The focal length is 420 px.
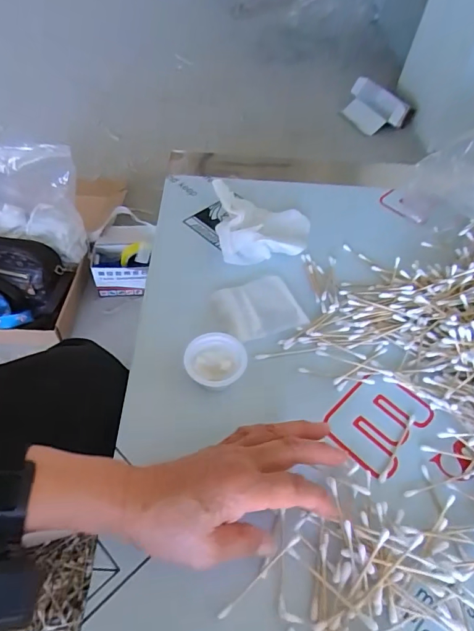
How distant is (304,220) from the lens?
0.53m

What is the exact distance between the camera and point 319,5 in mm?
2102

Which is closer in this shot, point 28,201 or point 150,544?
point 150,544

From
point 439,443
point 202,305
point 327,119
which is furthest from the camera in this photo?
point 327,119

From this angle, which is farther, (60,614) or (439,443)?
(60,614)

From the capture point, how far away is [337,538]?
0.31 m

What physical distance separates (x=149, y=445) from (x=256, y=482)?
12.6cm

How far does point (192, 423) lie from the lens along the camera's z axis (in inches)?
14.63

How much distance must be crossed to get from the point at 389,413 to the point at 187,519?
212 millimetres

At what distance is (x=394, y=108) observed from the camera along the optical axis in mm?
1509

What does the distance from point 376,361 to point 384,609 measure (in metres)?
0.20

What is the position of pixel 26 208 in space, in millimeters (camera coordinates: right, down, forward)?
(-461, -235, 927)

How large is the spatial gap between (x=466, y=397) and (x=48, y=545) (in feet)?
2.12

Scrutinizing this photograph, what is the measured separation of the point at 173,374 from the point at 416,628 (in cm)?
26.0

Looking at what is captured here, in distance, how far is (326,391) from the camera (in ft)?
1.28

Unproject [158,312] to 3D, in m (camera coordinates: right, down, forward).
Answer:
(-0.077, -0.003, 0.418)

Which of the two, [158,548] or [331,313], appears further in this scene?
[331,313]

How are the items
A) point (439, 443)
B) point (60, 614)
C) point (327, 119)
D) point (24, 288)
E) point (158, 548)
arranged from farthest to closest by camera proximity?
point (327, 119) > point (24, 288) > point (60, 614) > point (439, 443) > point (158, 548)

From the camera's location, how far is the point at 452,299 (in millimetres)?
423

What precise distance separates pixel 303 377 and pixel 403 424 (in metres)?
0.10

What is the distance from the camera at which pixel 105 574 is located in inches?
11.61

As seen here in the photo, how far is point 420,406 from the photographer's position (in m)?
0.39

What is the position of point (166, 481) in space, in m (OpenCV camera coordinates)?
(-0.045, 0.108, 0.274)
